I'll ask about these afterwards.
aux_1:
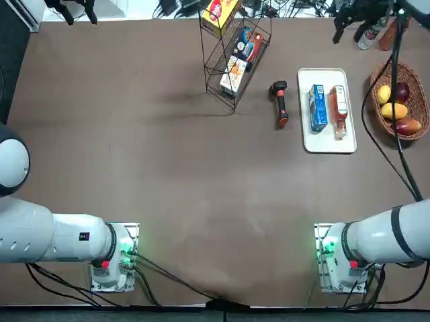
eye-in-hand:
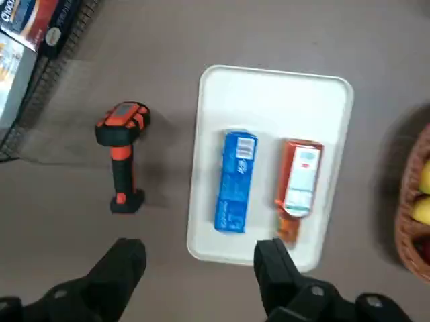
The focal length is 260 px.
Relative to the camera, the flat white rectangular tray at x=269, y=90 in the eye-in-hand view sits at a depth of 0.457 metres.
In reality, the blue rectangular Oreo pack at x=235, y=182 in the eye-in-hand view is 0.051 metres wide.
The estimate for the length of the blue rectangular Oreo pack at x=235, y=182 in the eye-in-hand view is 0.178 metres.
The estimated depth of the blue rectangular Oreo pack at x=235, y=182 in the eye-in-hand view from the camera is 0.440 metres.
